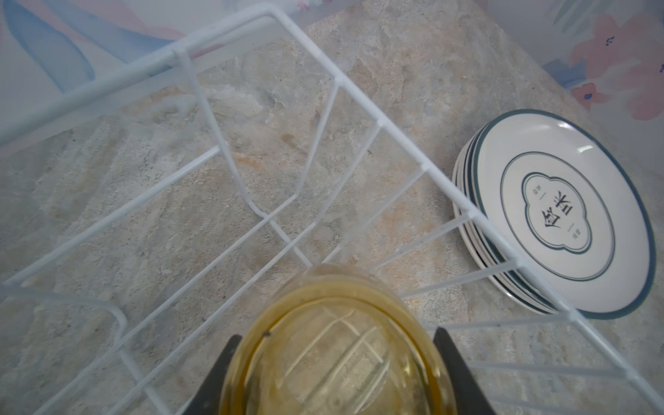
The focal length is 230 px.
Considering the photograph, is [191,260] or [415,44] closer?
[191,260]

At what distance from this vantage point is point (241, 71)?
0.236 metres

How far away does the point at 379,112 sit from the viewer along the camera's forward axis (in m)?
0.098

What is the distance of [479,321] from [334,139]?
20.4 centimetres

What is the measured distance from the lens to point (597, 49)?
1.053ft

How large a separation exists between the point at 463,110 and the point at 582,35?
0.231 meters

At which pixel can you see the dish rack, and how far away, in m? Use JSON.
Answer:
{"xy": [380, 122], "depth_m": 0.098}

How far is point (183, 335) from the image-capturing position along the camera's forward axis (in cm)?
16.2

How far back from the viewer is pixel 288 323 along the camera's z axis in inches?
2.66

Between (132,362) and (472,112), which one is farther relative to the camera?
(472,112)

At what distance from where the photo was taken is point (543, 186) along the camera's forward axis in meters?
0.222

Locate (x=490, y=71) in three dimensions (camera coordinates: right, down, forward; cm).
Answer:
(21.7, -17.5, 30.6)

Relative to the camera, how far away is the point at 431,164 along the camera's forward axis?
0.096 metres

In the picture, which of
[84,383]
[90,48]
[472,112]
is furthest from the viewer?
[472,112]

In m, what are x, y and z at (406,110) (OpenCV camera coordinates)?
(0.090, -0.107, 0.260)

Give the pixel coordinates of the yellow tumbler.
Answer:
(334,359)

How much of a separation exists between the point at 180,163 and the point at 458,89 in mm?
316

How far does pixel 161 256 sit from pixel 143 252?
13 millimetres

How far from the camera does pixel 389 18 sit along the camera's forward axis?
11.87 inches
